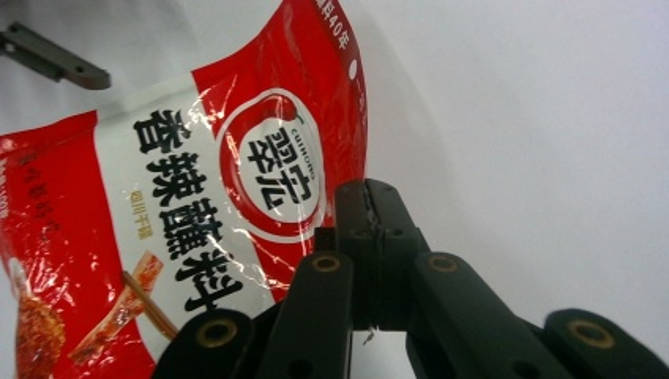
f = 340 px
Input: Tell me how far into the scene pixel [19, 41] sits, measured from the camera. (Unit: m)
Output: Its depth is about 0.146 metres.
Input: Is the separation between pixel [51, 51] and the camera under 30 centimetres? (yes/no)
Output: Yes
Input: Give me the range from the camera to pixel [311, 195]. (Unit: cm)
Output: Somewhere near 17.0 centimetres.
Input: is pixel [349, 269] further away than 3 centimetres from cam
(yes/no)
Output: Yes
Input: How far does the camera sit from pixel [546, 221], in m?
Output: 0.168 metres or so.
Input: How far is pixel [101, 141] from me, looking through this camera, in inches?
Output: Roughly 7.0 inches.
